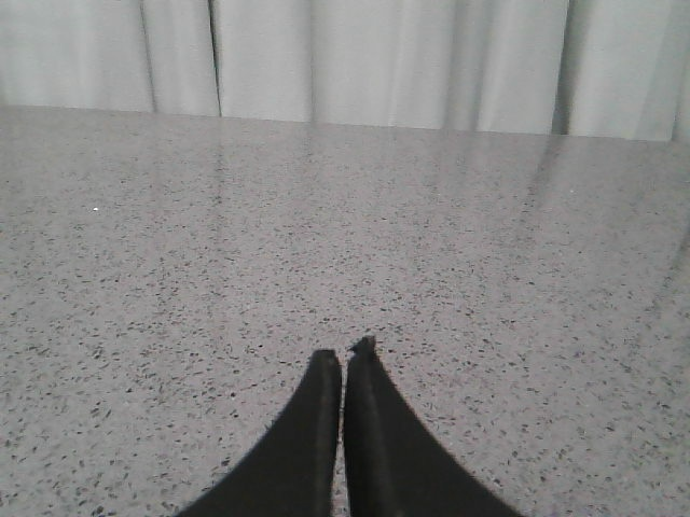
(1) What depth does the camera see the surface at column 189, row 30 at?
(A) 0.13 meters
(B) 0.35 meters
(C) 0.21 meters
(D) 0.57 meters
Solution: (D) 0.57 meters
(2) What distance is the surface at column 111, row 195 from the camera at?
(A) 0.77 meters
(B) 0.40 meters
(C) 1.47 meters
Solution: (B) 0.40 meters
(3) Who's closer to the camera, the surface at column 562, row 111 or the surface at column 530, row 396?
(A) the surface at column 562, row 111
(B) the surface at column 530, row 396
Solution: (B) the surface at column 530, row 396
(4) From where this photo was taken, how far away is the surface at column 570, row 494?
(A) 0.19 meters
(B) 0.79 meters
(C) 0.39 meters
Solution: (A) 0.19 meters
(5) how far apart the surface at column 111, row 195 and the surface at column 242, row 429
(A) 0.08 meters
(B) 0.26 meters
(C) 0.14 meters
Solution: (B) 0.26 meters
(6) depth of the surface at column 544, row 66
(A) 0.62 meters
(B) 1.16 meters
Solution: (A) 0.62 meters
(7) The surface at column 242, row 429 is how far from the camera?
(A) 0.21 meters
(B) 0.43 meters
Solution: (A) 0.21 meters
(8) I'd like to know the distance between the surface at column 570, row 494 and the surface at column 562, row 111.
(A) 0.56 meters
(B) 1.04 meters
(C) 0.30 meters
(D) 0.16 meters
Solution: (A) 0.56 meters
